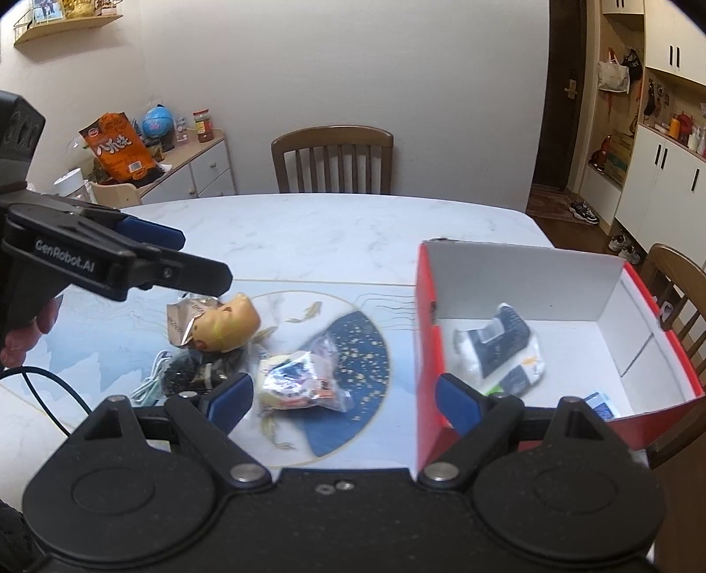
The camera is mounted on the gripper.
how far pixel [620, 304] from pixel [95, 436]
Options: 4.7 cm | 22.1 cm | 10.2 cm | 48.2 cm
48.2 cm
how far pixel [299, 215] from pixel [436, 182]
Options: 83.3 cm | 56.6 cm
83.3 cm
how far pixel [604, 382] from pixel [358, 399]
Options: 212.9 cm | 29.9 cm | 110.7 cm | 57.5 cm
29.9 cm
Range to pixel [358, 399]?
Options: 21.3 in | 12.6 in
12.6 in
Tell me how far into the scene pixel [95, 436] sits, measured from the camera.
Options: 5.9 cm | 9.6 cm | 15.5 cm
5.9 cm
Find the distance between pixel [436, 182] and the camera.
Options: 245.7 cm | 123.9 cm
123.9 cm
